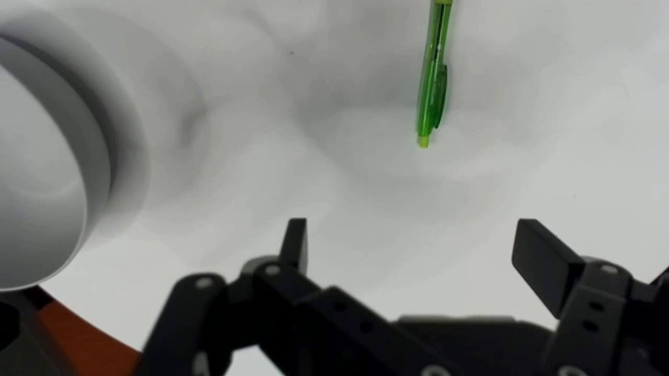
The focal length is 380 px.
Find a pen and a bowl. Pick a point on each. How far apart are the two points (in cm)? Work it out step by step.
Pen: pixel (434, 78), depth ≈ 23.9 cm
Bowl: pixel (96, 156), depth ≈ 23.4 cm
Offset in the image plane ≈ 21.3 cm
Depth offset = 23.9 − 23.4 = 0.5 cm
Distance = √(offset in the image plane² + depth offset²) = √(21.3² + 0.5²) = 21.3 cm
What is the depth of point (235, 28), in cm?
23.6
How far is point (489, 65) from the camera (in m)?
0.240
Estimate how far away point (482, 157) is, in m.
0.267
